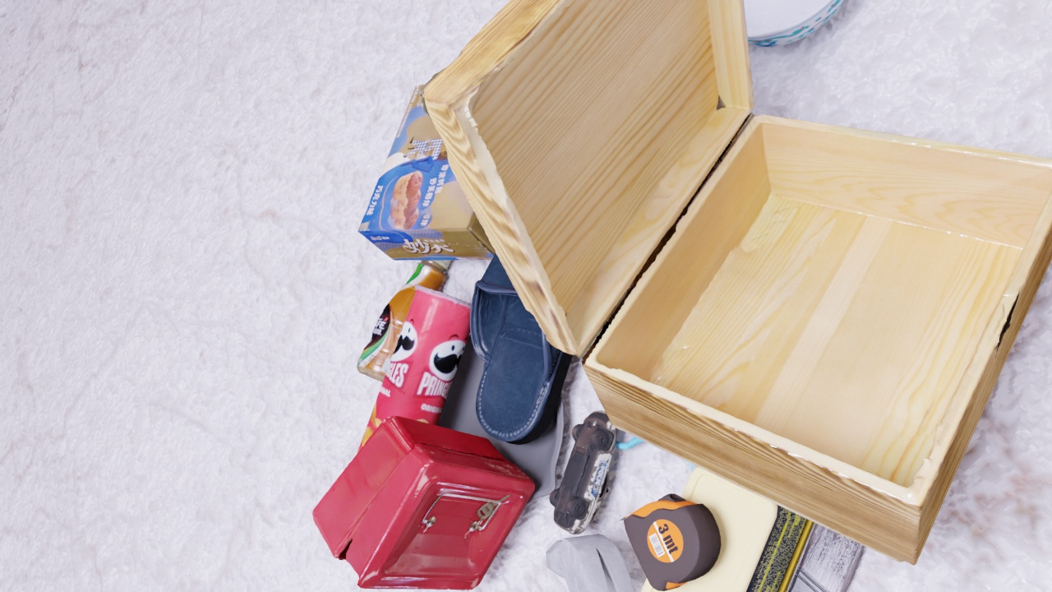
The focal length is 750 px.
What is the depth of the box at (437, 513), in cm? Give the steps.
Endpoints: (479, 437), (361, 588)
Real size ≈ 17.2 cm
Apparent size = √((479 − 361)² + (588 − 437)²) = 192 px
Depth = focal length × real size / apparent size = 750 × 17.2 / 192 = 67.2 cm
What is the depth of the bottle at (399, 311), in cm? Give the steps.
Endpoints: (438, 260), (362, 374)
Real size ≈ 15.4 cm
Apparent size = √((438 − 362)² + (374 − 260)²) = 137 px
Depth = focal length × real size / apparent size = 750 × 15.4 / 137 = 84.3 cm
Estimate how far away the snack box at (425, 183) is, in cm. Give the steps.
Endpoints: (417, 88), (490, 258)
Real size ≈ 20.5 cm
Apparent size = √((490 − 417)² + (258 − 88)²) = 185 px
Depth = focal length × real size / apparent size = 750 × 20.5 / 185 = 83.1 cm
